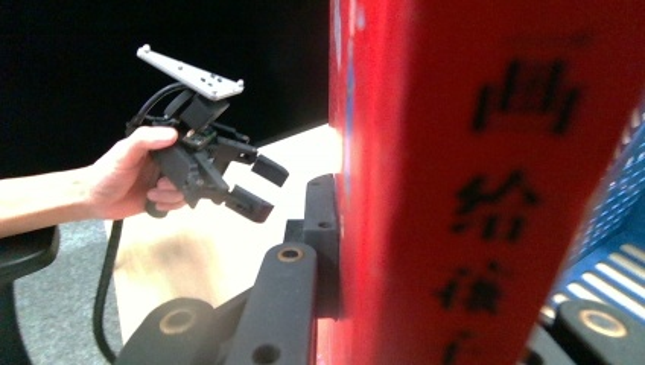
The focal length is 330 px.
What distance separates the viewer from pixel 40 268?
1.090 ft

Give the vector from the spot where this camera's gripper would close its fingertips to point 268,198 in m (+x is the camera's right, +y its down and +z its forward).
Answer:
(-0.084, 0.017, 0.356)

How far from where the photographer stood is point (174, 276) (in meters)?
0.368

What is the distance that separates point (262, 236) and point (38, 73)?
1.608 ft

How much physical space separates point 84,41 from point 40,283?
1071 millimetres

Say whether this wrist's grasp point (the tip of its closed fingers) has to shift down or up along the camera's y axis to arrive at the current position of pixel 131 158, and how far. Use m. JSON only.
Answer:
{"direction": "up", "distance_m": 0.027}

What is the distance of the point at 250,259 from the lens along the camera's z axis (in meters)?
0.379

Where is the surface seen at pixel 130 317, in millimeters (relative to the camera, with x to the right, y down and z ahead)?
(-192, 135, 328)

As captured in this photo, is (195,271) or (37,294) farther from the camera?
(37,294)

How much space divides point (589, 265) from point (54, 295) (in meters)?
1.490

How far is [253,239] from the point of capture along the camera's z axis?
1.332ft

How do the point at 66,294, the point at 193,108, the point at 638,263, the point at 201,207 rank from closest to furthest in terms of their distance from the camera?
the point at 193,108 → the point at 638,263 → the point at 201,207 → the point at 66,294

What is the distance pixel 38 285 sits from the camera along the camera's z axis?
1186mm

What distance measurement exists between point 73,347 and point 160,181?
1.025 meters

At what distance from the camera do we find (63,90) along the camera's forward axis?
57.7cm

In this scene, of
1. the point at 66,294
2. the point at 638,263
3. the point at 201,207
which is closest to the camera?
the point at 638,263

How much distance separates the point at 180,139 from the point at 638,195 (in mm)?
444

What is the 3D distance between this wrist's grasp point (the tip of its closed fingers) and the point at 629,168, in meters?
0.294

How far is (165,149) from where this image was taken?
0.947 feet

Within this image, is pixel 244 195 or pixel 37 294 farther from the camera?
pixel 37 294

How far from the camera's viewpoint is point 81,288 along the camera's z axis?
3.830 feet

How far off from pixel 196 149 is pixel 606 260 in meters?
0.427

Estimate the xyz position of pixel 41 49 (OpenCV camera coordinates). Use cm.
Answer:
(-45.7, -21.6, 53.6)

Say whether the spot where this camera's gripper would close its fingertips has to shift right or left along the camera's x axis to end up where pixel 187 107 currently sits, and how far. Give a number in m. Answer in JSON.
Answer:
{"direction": "left", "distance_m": 0.128}

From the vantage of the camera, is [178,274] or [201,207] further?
[201,207]

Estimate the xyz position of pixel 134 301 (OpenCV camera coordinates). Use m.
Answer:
(-0.196, 0.126, 0.343)

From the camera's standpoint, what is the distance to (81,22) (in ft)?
1.805
